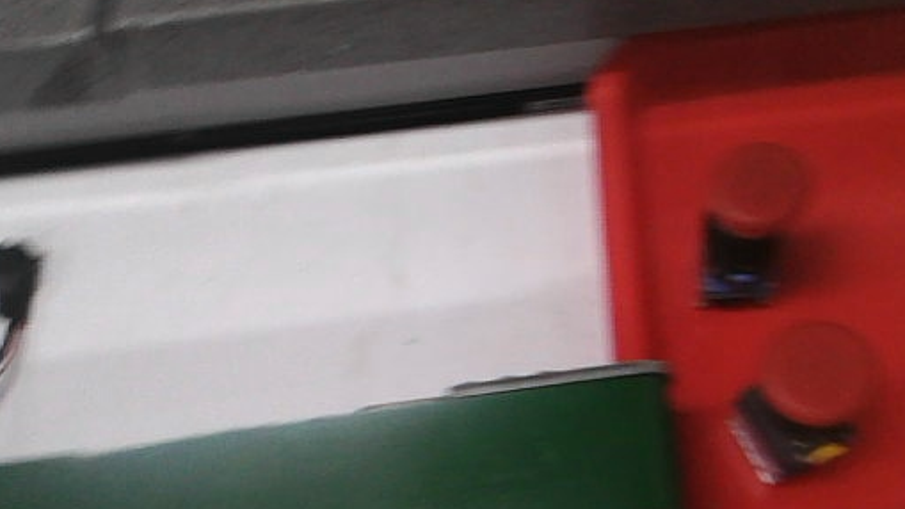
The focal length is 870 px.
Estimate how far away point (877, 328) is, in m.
0.38
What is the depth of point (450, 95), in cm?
44.5
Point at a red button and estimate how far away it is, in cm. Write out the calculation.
Position in the image: (822, 369)
Edge pixels: (806, 424), (831, 324)
Apparent size = √((831 - 806)² + (424 - 324)²) = 103 px
Actual size ≈ 3.6 cm
Distance = focal length · actual size / apparent size = 870 · 3.6 / 103 = 30.4 cm
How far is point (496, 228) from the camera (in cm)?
42.3
